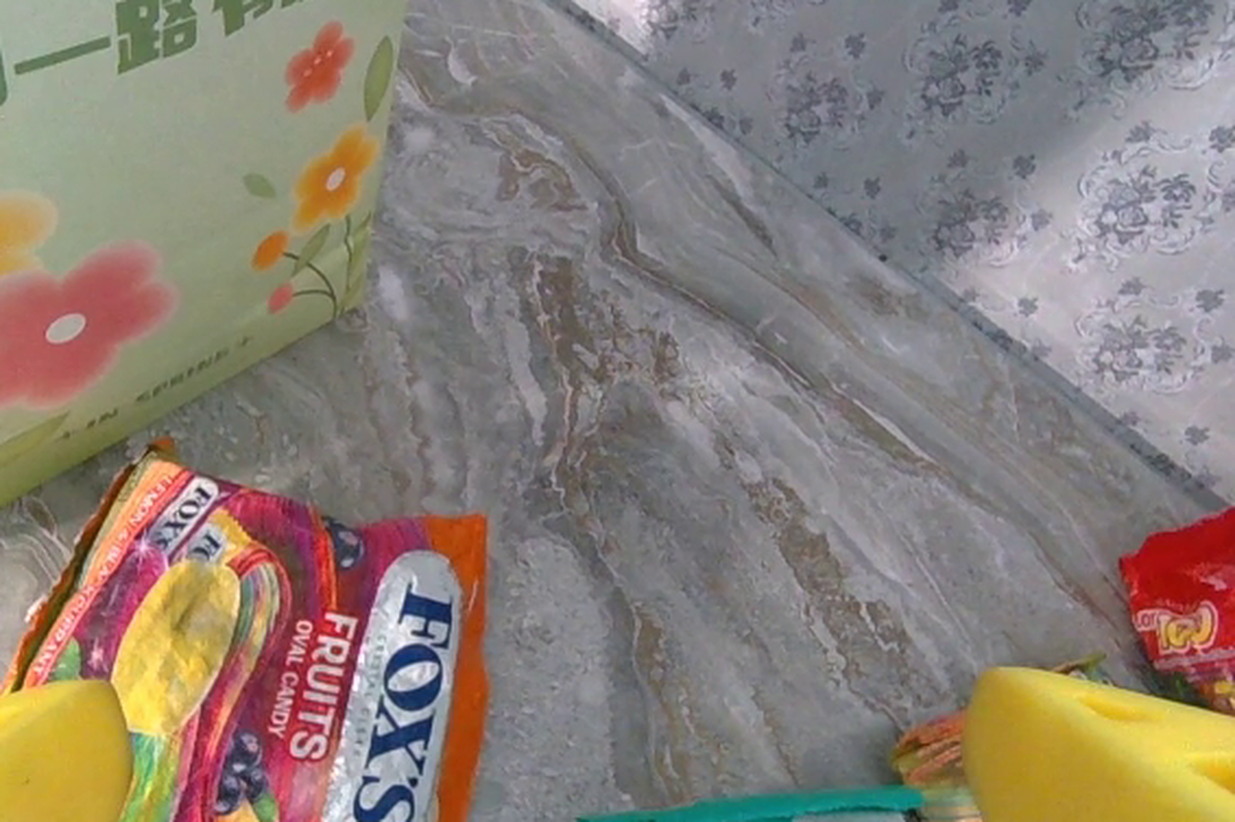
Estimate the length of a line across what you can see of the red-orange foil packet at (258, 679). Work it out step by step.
Actual span ~ 14.9 cm
Endpoints: (28, 633), (481, 725)
Span in pixels = sqrt((481 - 28)**2 + (725 - 633)**2) = 462 px
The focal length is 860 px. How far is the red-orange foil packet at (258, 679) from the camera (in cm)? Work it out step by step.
Distance from the camera = focal length * actual span / span in pixels = 860 * 14.9 / 462 = 27.7 cm
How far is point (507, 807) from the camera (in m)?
0.298
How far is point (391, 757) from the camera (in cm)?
26.6
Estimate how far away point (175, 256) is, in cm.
26.2
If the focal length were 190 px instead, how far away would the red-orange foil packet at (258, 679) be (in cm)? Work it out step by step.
Distance from the camera = focal length * actual span / span in pixels = 190 * 14.9 / 462 = 6.1 cm
